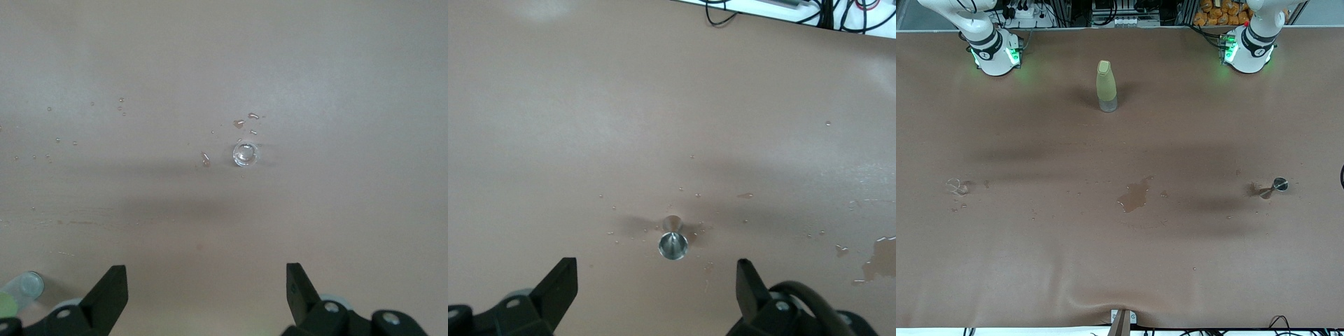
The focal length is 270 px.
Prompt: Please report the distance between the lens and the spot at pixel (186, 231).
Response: Around 631 millimeters.

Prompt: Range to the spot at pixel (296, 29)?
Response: Around 545 millimeters.

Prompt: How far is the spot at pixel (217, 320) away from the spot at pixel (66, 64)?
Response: Around 690 millimeters.

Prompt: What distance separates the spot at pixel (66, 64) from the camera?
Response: Around 592 millimeters.

